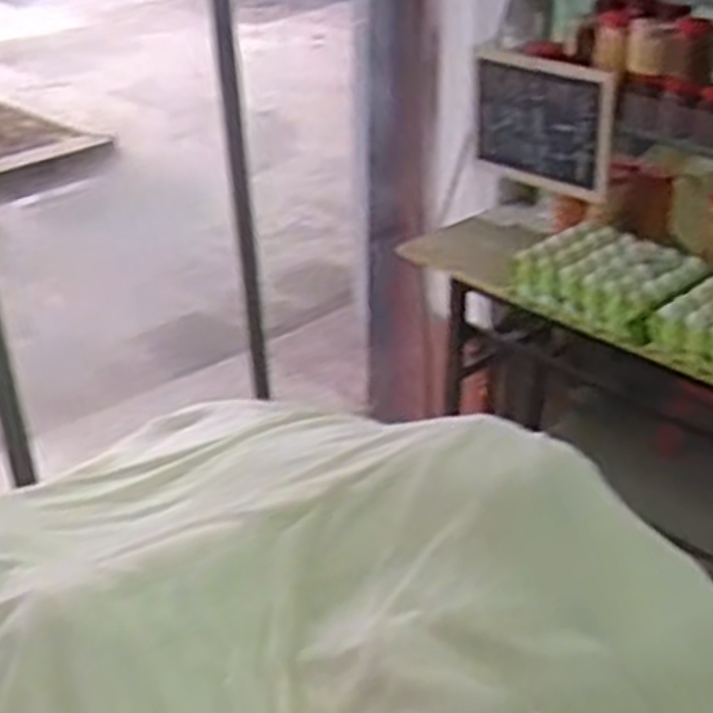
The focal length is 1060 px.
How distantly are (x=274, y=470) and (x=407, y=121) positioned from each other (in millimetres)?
1585

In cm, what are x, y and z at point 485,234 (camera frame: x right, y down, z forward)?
(26.9, -25.4, 219.8)

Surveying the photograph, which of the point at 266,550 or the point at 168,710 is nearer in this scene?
the point at 168,710

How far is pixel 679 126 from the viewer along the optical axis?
1847mm

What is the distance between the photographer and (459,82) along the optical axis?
226.2 centimetres

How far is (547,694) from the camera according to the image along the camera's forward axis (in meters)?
0.67

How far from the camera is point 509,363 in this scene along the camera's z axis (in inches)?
91.62

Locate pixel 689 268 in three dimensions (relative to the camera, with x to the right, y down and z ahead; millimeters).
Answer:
(595, -158, 1848)

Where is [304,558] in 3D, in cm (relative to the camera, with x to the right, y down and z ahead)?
(-3.5, 14.1, 74.6)

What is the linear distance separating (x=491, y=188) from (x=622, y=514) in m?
1.54

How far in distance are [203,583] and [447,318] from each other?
59.79 inches

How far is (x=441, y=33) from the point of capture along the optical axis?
2.29 metres

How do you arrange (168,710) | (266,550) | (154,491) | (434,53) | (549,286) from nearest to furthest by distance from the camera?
(168,710) → (266,550) → (154,491) → (549,286) → (434,53)

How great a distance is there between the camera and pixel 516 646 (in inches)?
27.26

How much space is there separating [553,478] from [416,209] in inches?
64.50

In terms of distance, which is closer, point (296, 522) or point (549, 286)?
point (296, 522)

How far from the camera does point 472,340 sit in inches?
84.35

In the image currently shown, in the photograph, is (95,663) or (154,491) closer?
(95,663)

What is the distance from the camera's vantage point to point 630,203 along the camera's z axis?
6.539 ft

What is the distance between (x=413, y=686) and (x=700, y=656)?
0.24m

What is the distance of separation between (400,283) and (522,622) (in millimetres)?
1734

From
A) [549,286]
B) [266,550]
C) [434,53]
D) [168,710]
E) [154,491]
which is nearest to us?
[168,710]

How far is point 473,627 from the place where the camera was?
70.0 cm
